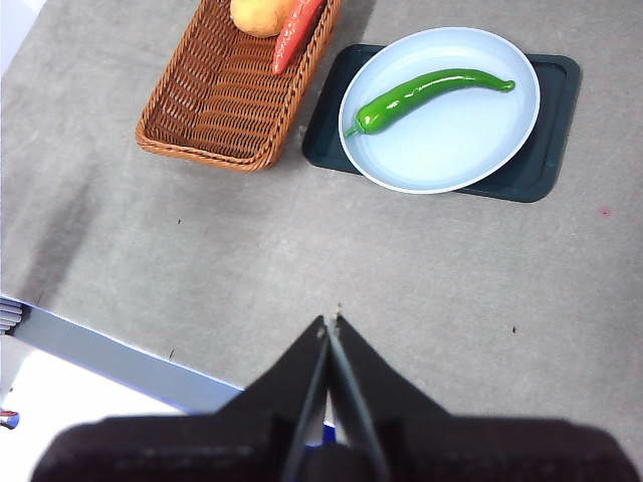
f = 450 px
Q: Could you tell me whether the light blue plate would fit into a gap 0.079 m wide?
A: no
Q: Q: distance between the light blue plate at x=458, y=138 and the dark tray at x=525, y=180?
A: About 0.08 m, straight-line.
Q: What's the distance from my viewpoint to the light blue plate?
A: The depth is 0.46 m.
